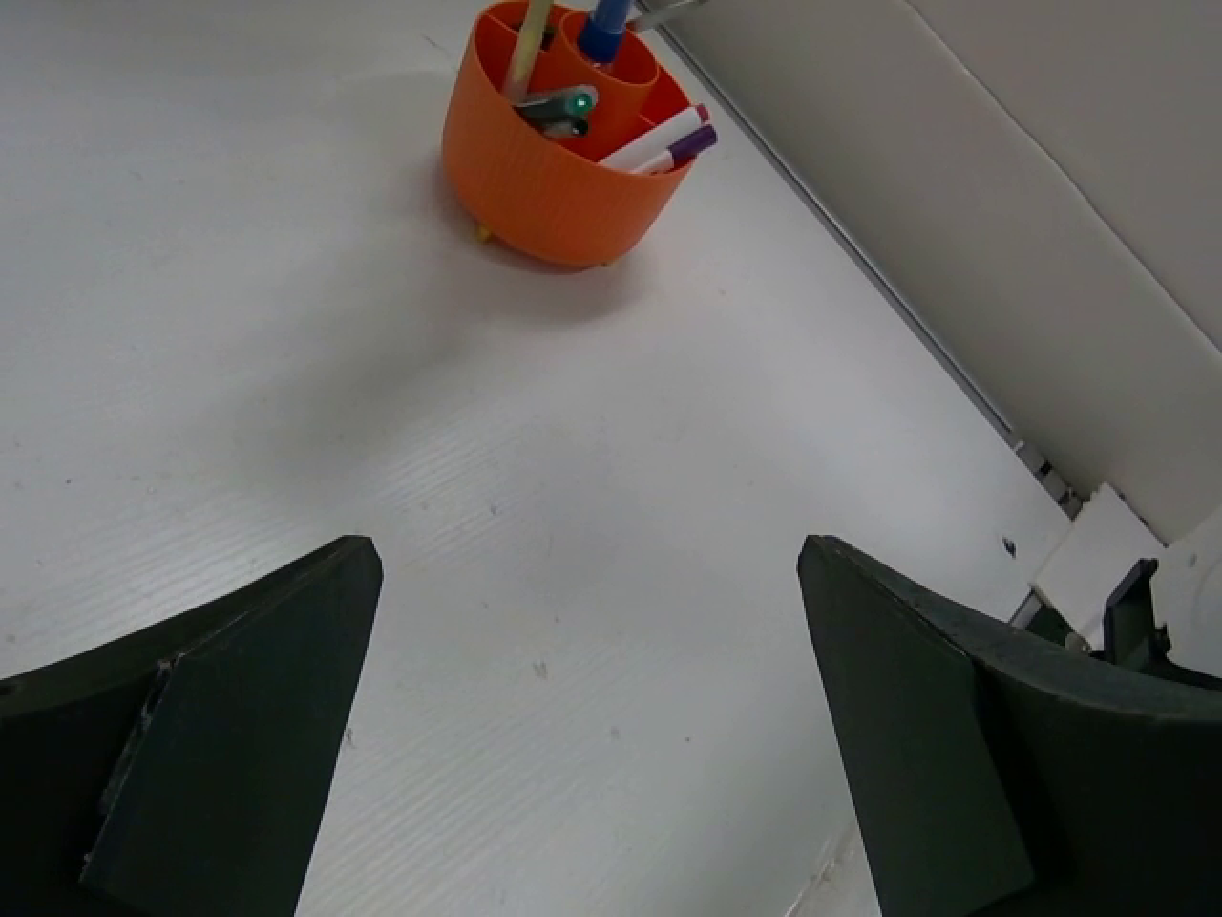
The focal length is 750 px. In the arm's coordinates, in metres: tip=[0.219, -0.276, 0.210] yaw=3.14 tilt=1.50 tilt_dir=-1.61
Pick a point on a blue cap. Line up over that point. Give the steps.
Blue cap: at (600, 39)
Spot straight below the gripper: (392, 767)
Gap right in the picture ≈ 0.029 m
Gap up in the picture ≈ 0.355 m
Picture right, in the arm's axes = (cos(yaw), sin(yaw)) = (cos(3.14), sin(3.14)) = (-1.000, 0.002)
Picture up, in the arm's axes = (-sin(yaw), cos(yaw)) = (-0.002, -1.000)
Move = gap right × picture right + gap up × picture up = 0.029 × (-1.000, 0.002) + 0.355 × (-0.002, -1.000) = (-0.030, -0.355) m
Target = tip + move = (0.219, -0.276) + (-0.030, -0.355) = (0.189, -0.631) m
Distance to move = √((-0.030)² + (-0.355)²) = 0.356 m
Lined up to begin with (within 0.02 m)? 0.356 ≥ 0.02, so no
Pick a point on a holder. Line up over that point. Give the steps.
Holder: at (537, 191)
Spot straight below the gripper: (392, 767)
Gap right in the picture ≈ 0.020 m
Gap up in the picture ≈ 0.295 m
Picture right, in the arm's axes = (cos(yaw), sin(yaw)) = (cos(3.14), sin(3.14)) = (-1.000, 0.002)
Picture up, in the arm's axes = (-sin(yaw), cos(yaw)) = (-0.002, -1.000)
Move = gap right × picture right + gap up × picture up = 0.020 × (-1.000, 0.002) + 0.295 × (-0.002, -1.000) = (-0.021, -0.295) m
Target = tip + move = (0.219, -0.276) + (-0.021, -0.295) = (0.198, -0.571) m
Distance to move = √((-0.021)² + (-0.295)²) = 0.296 m
Lined up to begin with (within 0.02 m)? 0.296 ≥ 0.02, so no
